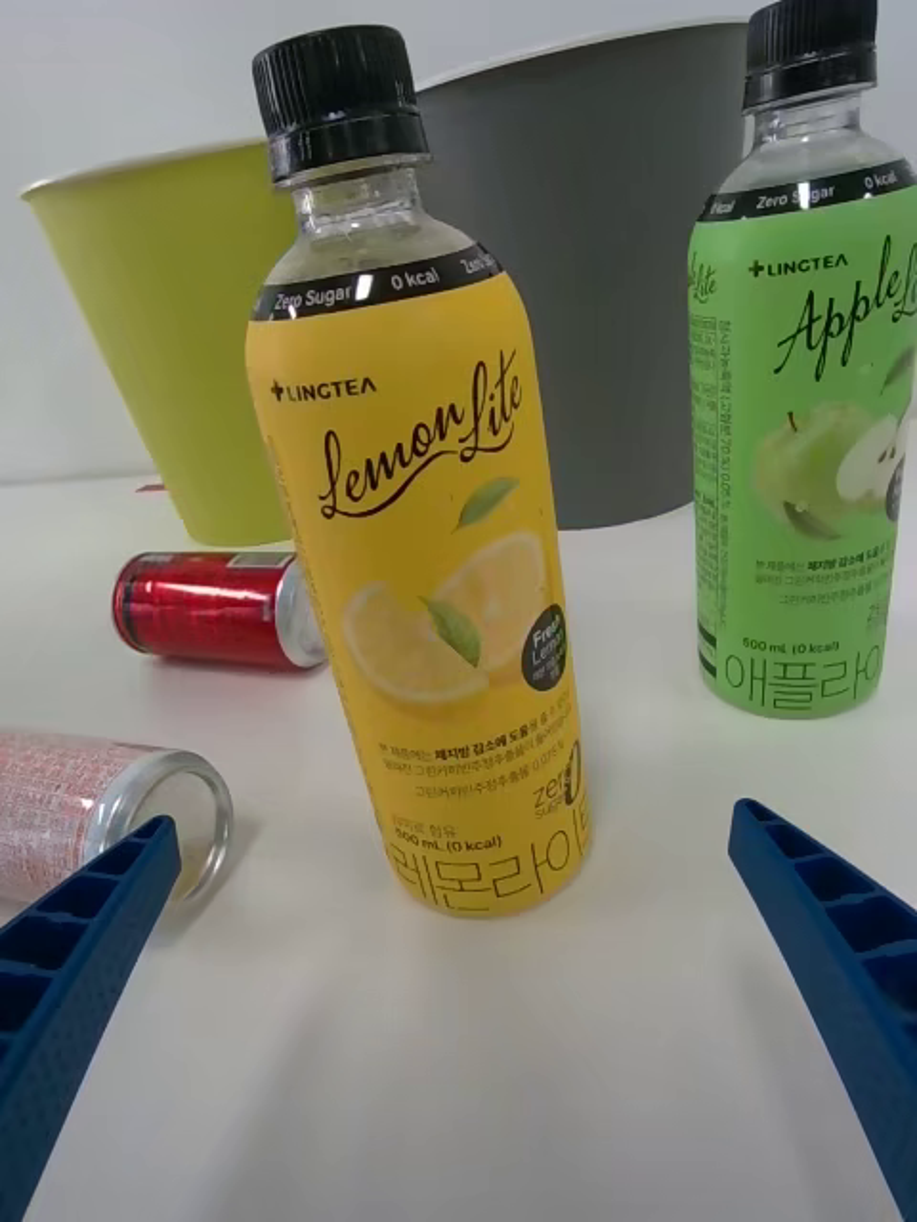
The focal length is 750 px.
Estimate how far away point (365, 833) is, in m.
0.249
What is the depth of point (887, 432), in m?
0.211
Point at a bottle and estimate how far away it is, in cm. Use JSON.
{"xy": [396, 392], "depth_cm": 14.0}
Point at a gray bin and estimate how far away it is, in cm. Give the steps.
Position in the image: (597, 184)
Endpoints: (582, 46), (592, 525)
Size in the image = √((592 − 582)² + (525 − 46)²) = 479 px
Actual size ≈ 22.5 cm
Distance = focal length × actual size ÷ size in the image = 750 × 22.5 ÷ 479 = 35.2 cm
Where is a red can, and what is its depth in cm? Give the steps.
Position in the image: (239, 608)
Endpoints: (219, 552), (219, 661)
Size in the image = 661 − 552 = 109 px
Actual size ≈ 5.1 cm
Distance = focal length × actual size ÷ size in the image = 750 × 5.1 ÷ 109 = 35.1 cm
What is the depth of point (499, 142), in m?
0.335
